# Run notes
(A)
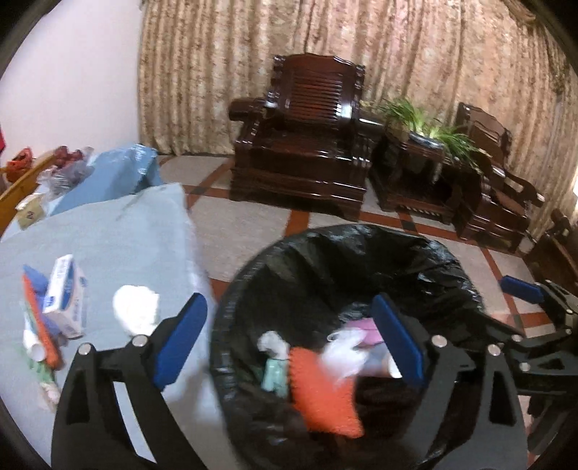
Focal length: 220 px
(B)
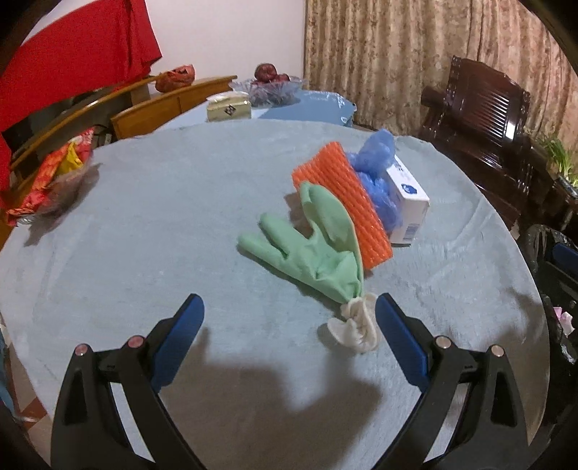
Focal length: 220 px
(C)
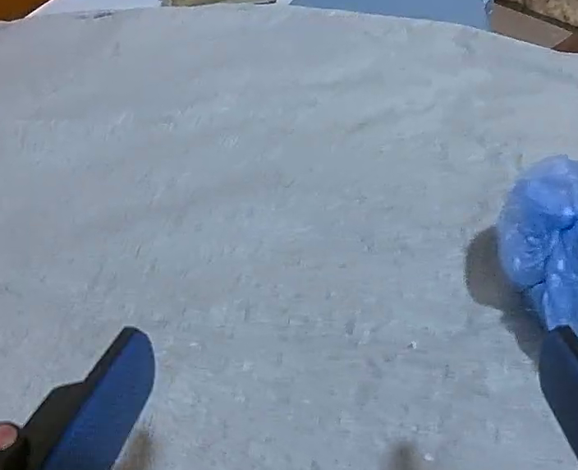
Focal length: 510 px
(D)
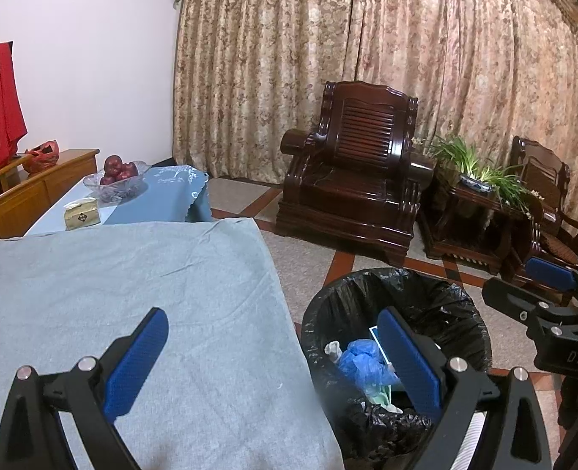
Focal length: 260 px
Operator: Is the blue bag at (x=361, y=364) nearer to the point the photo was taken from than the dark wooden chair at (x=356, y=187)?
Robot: Yes
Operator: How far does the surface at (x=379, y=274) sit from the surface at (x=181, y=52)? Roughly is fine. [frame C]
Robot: 282 millimetres
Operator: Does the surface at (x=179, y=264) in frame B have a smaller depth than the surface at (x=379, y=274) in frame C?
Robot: Yes
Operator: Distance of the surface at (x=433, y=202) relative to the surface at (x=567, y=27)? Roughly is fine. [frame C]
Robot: 2026 millimetres
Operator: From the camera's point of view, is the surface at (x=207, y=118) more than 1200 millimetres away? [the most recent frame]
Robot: Yes
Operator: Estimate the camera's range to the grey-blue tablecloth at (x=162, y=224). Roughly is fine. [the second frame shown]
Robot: 247 millimetres
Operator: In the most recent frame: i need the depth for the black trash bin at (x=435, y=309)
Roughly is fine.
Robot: 450 millimetres
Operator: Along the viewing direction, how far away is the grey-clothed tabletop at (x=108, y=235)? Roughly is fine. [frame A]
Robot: 305 millimetres
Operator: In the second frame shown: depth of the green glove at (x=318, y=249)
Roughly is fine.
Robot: 182 millimetres
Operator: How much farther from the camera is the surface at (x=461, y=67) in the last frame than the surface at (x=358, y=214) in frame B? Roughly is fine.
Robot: 1168 millimetres
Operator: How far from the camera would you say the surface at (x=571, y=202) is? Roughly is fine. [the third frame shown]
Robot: 188 millimetres
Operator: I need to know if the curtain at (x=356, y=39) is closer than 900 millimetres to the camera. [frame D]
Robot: No
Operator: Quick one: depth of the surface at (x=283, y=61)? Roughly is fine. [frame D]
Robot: 1867 millimetres
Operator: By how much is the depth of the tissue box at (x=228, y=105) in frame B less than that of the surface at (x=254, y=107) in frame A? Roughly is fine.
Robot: 546 millimetres
